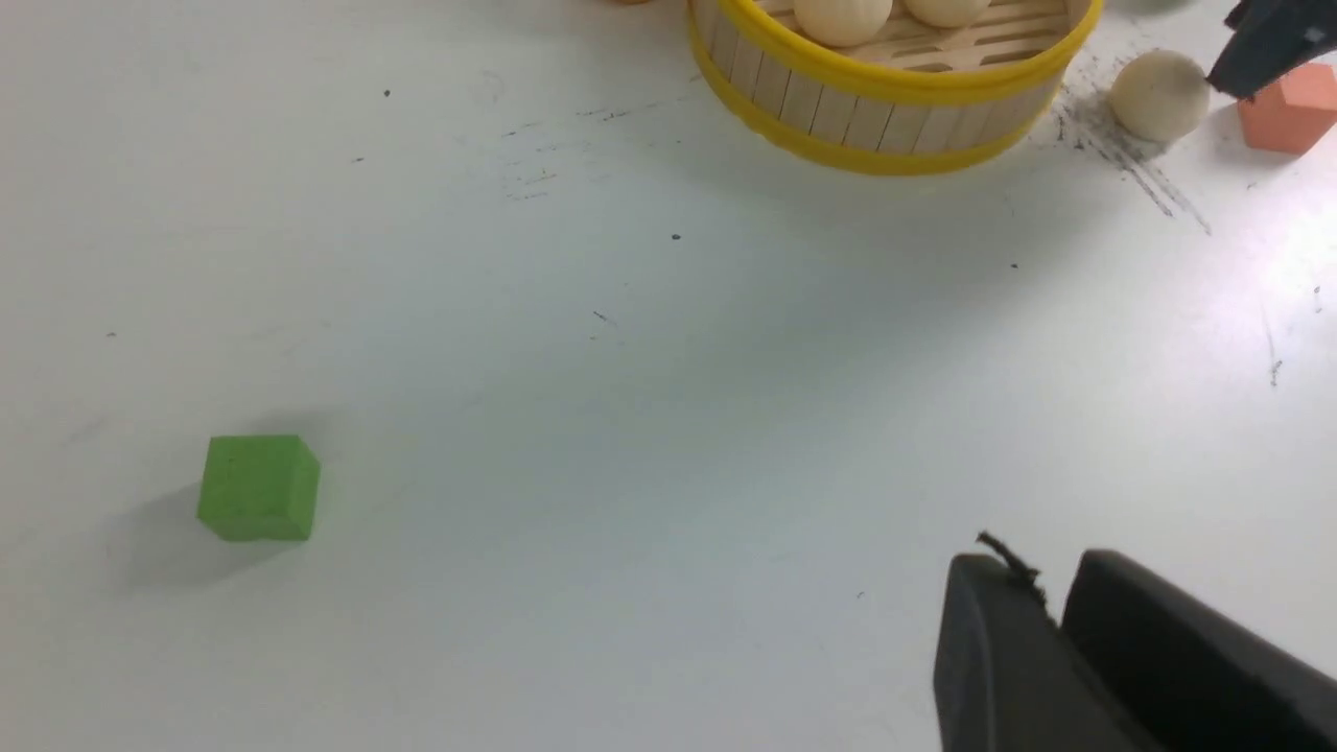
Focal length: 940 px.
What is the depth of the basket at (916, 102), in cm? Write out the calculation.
True size ≈ 18.5 cm
Edges: (711, 87), (1058, 87)
Apparent size = 1058 − 711 = 347 px
Depth = focal length × true size ÷ apparent size = 940 × 18.5 ÷ 347 = 50.1 cm
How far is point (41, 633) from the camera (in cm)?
38.1
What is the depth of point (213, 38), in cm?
53.0
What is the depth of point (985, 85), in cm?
46.5
